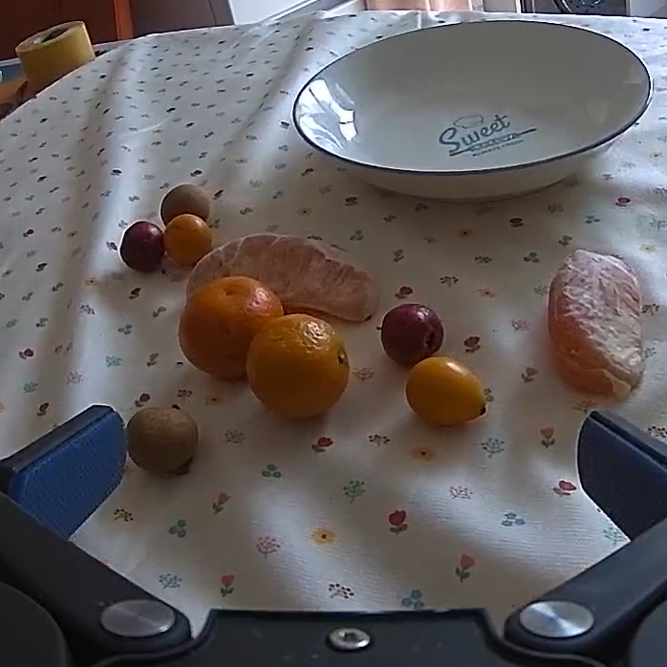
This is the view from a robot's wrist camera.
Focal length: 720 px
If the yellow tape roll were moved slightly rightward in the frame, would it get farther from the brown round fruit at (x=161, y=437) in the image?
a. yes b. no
b. no
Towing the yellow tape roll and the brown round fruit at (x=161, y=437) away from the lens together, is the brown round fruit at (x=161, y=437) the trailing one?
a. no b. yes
b. yes
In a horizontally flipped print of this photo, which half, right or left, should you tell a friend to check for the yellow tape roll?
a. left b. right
b. right
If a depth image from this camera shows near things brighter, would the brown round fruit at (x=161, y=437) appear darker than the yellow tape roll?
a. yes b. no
b. no
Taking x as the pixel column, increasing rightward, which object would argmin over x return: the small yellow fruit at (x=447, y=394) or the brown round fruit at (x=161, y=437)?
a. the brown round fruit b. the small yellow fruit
a. the brown round fruit
